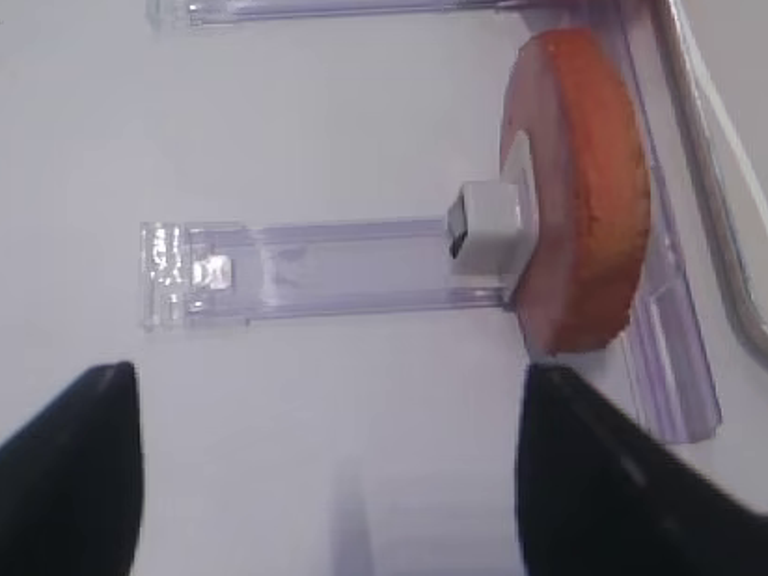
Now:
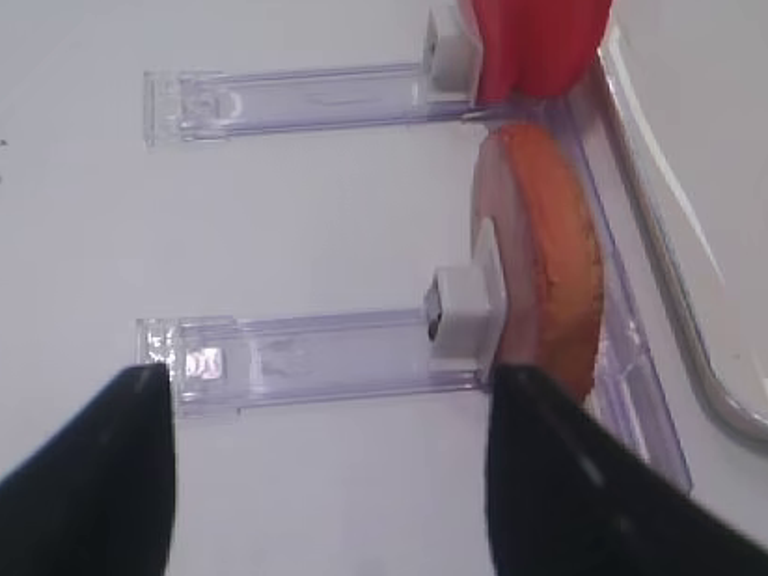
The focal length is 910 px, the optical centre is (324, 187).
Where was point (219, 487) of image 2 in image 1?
[226, 399]
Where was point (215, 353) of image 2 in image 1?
[223, 262]
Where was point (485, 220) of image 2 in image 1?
[519, 133]
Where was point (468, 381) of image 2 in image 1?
[490, 298]
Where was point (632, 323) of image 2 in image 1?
[668, 240]
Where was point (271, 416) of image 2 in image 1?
[281, 327]
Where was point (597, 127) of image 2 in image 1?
[643, 19]
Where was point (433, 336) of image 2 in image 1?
[455, 254]
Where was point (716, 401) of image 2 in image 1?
[751, 327]
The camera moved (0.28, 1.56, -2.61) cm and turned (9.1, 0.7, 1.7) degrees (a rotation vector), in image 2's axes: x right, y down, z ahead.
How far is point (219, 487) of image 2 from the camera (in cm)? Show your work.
Match in image 1: (226, 399)
Lens distortion: small
With the camera's turn undone = (226, 399) rotated by (-9.1, -0.7, -1.7) degrees = (218, 562)
Parallax in y = 562 - 487 = 75 px
Pixels from centre = 562 - 187 = 375 px
Depth = (focal length · move down - pixels from centre · move ahead) / parallax = (910 · 1.56 - 375 · (-2.61)) / 75 = (1419.6 - (-978.75)) / 75 = 2398.35 / 75 = 32.0 cm
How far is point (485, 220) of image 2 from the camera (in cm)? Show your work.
Match in image 1: (519, 133)
Lens distortion: small
With the camera's turn undone = (519, 133) rotated by (-9.1, -0.7, -1.7) degrees = (508, 272)
Parallax in y = 272 - 220 = 52 px
Pixels from centre = 272 - 187 = 85 px
Depth = (focal length · move down - pixels from centre · move ahead) / parallax = (910 · 1.56 - 85 · (-2.61)) / 52 = (1419.6 - (-221.85)) / 52 = 1641.45 / 52 = 31.6 cm
